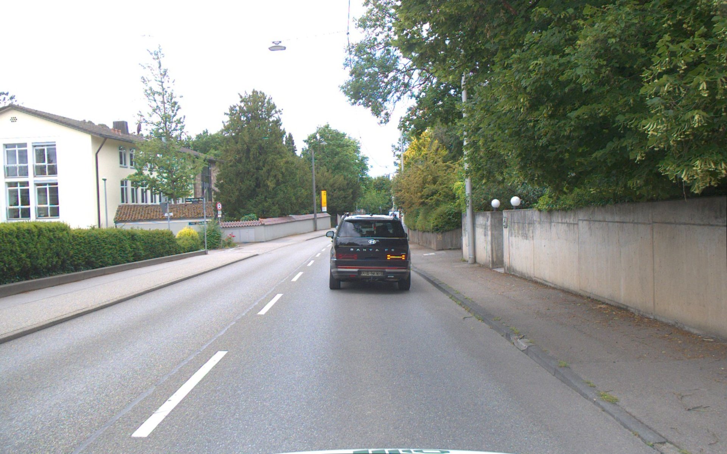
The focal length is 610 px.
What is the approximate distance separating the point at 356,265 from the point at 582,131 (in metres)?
7.12

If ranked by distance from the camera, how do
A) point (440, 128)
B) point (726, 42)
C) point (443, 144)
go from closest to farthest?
1. point (726, 42)
2. point (440, 128)
3. point (443, 144)

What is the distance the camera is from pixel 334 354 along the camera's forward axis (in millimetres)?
7460

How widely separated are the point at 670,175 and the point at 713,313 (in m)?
2.73

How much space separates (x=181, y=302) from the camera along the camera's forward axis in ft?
45.3

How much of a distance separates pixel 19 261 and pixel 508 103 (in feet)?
44.1

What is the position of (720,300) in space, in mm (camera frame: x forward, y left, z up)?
(6952, -3994, -844)

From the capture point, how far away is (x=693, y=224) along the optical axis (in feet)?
24.4

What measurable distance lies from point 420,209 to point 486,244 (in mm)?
13599

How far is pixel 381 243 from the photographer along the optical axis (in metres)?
13.2

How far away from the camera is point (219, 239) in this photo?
42.6 metres

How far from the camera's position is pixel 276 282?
1714 centimetres

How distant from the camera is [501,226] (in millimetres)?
17676

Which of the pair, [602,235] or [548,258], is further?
[548,258]

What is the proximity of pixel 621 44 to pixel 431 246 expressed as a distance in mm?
25305

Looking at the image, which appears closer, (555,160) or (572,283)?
(555,160)

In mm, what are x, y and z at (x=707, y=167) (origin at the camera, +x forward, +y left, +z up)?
(4809, -2662, 420)

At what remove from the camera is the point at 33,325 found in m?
10.7

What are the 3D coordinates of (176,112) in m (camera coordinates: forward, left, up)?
(50.22, 15.84, 8.72)

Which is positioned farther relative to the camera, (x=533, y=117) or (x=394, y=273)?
(x=394, y=273)

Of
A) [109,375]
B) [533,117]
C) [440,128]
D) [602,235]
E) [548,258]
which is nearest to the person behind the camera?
[109,375]

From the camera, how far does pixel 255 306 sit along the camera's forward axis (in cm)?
1188

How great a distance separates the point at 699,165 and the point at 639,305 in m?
4.49
